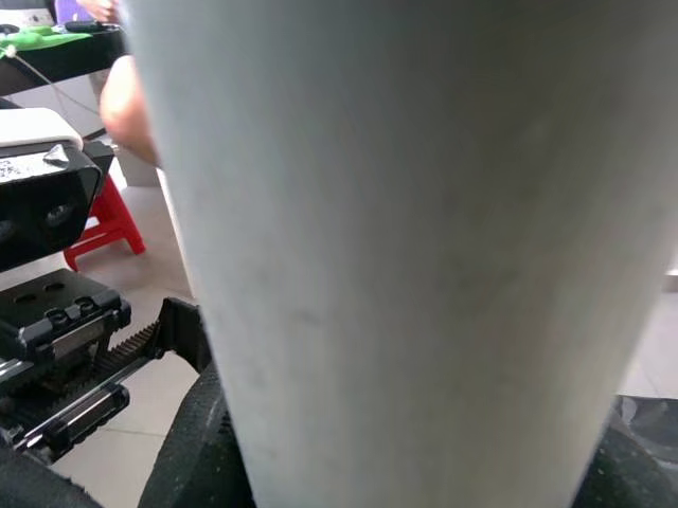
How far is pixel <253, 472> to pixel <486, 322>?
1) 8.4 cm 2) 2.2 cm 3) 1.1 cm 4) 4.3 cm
4
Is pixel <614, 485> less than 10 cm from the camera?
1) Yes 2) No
1
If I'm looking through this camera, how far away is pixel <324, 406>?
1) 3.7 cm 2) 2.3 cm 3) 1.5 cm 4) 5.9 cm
4
